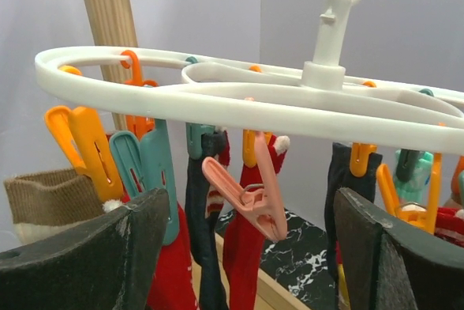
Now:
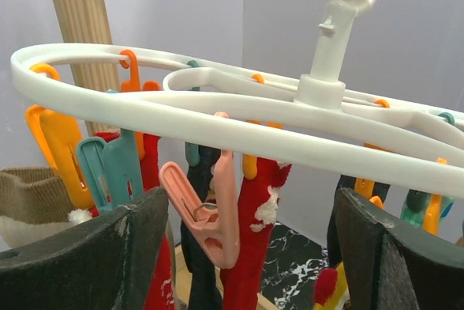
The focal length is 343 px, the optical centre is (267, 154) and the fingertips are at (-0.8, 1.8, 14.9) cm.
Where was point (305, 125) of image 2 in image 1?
[312, 105]
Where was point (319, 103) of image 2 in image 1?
[322, 86]
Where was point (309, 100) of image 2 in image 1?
[314, 83]
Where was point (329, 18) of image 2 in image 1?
[329, 9]
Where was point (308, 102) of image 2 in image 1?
[312, 85]
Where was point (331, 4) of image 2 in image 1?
out of view
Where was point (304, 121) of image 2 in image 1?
[311, 102]
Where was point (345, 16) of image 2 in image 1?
[342, 6]
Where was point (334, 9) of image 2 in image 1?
[333, 0]
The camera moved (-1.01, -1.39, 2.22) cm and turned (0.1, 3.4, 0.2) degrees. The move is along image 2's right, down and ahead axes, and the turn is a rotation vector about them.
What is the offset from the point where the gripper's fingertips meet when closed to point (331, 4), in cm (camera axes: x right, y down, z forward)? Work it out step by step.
Same point in image 1: out of view, so can't triangulate
Depth by eye ~ 16.3 cm
Right of the camera = (x - centre x) * depth / focal length = (331 - 267) * 16.3 / 343 = 3.0 cm
Down from the camera = (y - centre y) * depth / focal length = (4 - 154) * 16.3 / 343 = -7.1 cm
Offset = (right, down, depth) - fingertips = (3.0, -7.1, 16.3) - (-0.8, 1.8, 14.9) = (3.8, -8.9, 1.4) cm
If I closed now, would that point be between the fingertips? no
